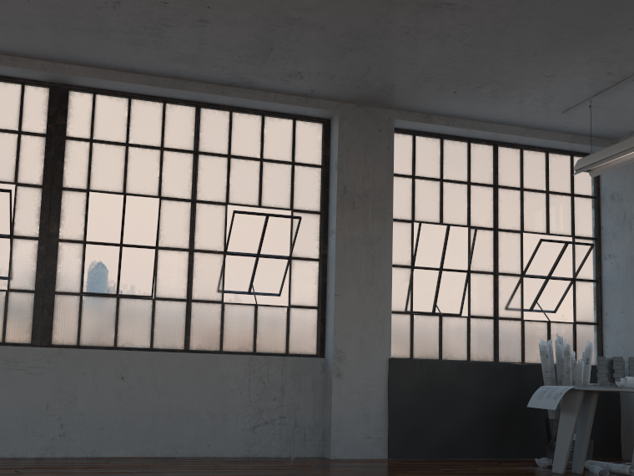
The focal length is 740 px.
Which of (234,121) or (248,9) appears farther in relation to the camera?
(234,121)

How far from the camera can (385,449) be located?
656 cm

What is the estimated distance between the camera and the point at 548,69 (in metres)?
6.21

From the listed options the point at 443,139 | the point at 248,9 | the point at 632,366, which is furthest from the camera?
the point at 443,139

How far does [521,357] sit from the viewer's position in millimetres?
7442

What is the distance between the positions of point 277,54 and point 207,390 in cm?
287

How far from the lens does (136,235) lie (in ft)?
21.1

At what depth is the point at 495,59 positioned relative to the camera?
6.04m

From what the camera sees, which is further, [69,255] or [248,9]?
[69,255]

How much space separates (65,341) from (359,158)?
310cm

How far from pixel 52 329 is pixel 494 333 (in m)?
4.19

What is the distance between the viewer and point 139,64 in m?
6.26

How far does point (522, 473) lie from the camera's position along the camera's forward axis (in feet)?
19.3

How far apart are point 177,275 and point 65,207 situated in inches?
43.8

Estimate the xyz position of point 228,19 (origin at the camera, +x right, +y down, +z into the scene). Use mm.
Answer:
(-640, -1576, 5460)

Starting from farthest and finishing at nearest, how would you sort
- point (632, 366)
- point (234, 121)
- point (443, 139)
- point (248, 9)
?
point (443, 139)
point (234, 121)
point (632, 366)
point (248, 9)

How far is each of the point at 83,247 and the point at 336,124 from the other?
8.41ft

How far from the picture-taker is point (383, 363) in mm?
6696

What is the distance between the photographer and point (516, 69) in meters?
6.22

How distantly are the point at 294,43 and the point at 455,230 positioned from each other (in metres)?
2.55

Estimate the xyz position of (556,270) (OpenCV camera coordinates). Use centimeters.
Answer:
(245, 33, 765)

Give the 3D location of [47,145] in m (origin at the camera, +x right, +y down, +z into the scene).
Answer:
(-2.30, -0.79, 6.33)

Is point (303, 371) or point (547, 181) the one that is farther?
point (547, 181)
